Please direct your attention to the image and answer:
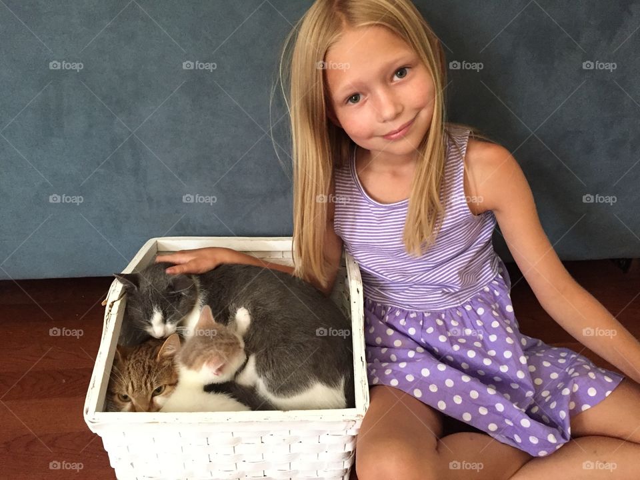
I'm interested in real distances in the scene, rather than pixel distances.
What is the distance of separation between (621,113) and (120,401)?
121 cm

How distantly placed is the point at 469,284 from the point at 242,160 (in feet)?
1.85

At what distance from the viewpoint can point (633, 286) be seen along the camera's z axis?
4.73ft

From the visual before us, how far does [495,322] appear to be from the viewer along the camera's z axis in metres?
0.98

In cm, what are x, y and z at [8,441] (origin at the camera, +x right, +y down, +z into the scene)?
(-66, 43, 106)

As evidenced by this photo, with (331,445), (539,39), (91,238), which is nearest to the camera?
(331,445)

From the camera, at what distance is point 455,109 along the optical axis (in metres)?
1.09

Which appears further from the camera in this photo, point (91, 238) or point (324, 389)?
point (91, 238)

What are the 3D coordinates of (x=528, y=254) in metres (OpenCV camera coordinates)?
(0.40, 0.03, 0.96)

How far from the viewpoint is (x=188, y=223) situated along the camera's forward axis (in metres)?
1.21

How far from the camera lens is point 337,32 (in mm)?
839

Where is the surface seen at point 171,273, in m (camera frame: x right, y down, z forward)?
(-0.31, 0.07, 1.04)

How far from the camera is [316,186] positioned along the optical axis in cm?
97

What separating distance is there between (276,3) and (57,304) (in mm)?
1017

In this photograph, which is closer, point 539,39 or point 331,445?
point 331,445

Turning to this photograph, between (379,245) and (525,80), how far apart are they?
1.58 ft

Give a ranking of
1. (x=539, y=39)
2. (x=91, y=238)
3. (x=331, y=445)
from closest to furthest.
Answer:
(x=331, y=445) → (x=539, y=39) → (x=91, y=238)

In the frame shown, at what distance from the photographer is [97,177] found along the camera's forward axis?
114 centimetres

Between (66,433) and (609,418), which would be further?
(66,433)

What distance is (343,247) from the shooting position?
1.12 metres

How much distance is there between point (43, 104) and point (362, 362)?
0.84m

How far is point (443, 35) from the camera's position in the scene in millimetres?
1016

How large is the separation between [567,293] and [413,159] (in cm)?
39
